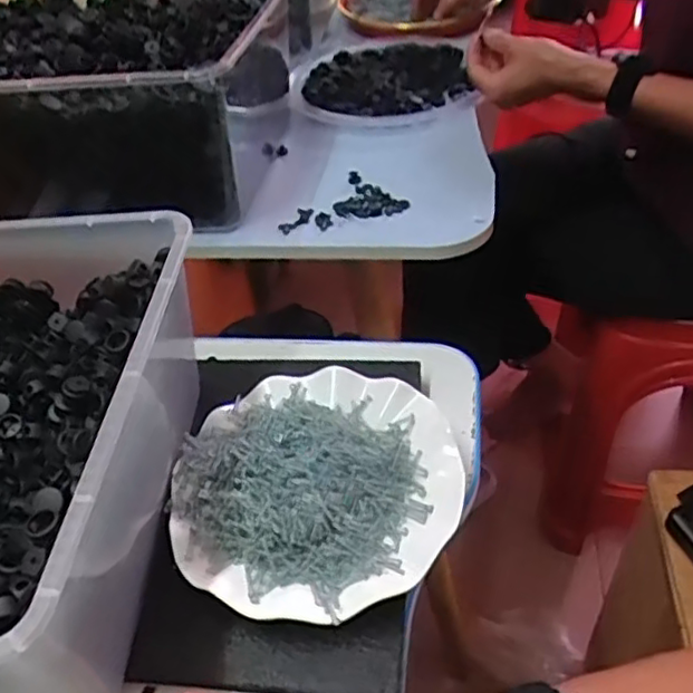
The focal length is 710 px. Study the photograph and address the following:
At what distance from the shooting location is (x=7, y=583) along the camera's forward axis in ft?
1.150

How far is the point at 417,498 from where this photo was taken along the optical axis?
1.478ft

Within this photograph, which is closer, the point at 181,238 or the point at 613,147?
the point at 181,238

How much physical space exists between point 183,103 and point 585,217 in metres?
0.545

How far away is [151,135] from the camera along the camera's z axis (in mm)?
582

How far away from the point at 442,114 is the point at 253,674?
586 mm

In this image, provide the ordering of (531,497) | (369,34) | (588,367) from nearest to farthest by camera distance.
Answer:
(369,34), (588,367), (531,497)

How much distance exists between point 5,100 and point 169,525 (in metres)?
0.359

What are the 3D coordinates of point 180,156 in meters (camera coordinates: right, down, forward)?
(-0.137, -0.157, 0.588)

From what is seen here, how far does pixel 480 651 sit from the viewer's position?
943 millimetres

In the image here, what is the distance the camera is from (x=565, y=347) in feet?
3.530

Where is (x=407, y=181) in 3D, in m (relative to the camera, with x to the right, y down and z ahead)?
(0.055, -0.147, 0.634)

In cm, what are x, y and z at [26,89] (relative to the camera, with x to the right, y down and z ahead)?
(-23.9, -19.1, 53.1)

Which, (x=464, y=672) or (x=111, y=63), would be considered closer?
(x=111, y=63)

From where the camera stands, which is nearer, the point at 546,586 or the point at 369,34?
the point at 369,34

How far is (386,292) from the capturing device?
34.73 inches

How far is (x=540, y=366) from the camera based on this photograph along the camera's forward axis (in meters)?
1.104

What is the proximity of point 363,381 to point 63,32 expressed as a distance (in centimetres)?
44.1

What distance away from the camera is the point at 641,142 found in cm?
74.8

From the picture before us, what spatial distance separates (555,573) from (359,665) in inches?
32.46

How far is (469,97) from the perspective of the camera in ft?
2.571

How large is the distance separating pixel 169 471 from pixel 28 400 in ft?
0.360

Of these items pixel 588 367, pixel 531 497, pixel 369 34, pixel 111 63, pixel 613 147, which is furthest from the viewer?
pixel 531 497
